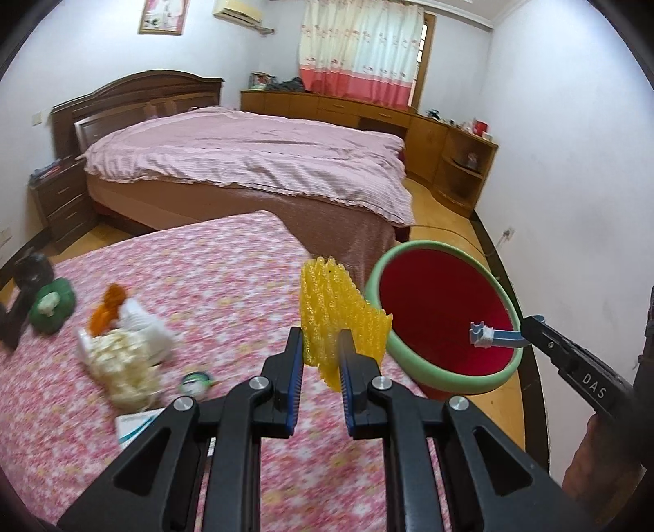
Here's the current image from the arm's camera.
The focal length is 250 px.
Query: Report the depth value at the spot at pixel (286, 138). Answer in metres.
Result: 1.27 m
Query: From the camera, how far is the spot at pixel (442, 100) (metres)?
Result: 2.37 m
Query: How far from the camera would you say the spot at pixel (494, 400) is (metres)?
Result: 0.75 m
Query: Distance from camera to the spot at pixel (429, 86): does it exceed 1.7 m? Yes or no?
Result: Yes
